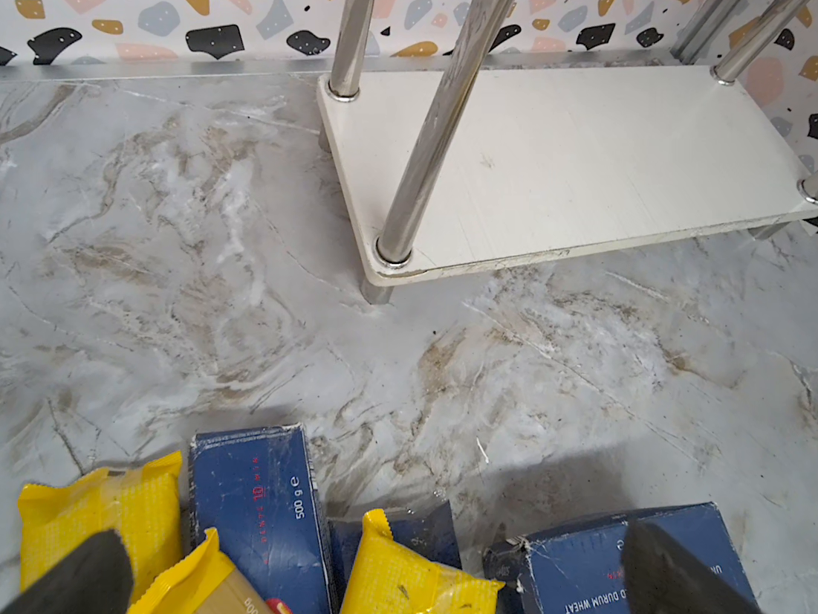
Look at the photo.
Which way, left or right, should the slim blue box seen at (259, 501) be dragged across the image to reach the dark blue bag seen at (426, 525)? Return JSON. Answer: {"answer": "right"}
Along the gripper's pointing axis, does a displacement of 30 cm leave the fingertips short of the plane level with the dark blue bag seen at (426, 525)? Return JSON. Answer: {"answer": false}
